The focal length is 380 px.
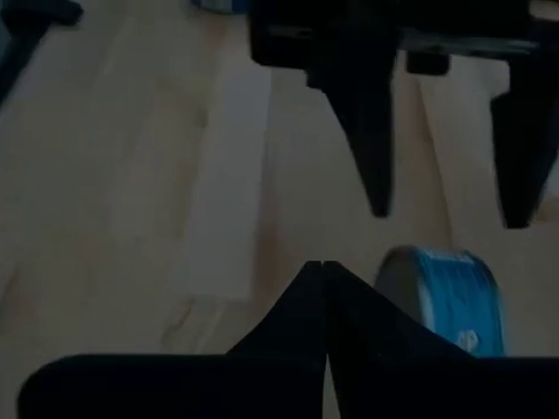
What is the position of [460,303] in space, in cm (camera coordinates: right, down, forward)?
(7.2, 3.7, 14.7)

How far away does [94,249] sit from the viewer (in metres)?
0.230

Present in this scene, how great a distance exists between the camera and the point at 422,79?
35.4cm

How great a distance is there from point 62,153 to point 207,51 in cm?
15.4

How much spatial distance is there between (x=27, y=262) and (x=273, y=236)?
14.6 cm

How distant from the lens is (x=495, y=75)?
1.220 feet

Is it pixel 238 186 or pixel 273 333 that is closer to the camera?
pixel 273 333

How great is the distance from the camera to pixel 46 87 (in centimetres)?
29.4

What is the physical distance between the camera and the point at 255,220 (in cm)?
25.4

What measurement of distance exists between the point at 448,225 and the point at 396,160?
6.5 cm

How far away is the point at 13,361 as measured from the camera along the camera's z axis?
0.194 meters

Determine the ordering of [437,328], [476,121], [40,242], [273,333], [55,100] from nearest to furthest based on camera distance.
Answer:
[273,333] → [437,328] → [40,242] → [55,100] → [476,121]

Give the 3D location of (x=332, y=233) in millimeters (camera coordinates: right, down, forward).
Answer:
(36, 16, 255)

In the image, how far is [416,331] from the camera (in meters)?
0.065

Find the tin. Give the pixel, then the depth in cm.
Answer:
(447,296), 14.8 cm

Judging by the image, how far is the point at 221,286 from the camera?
22.7cm

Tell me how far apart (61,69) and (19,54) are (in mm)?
39

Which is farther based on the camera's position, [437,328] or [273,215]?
[273,215]
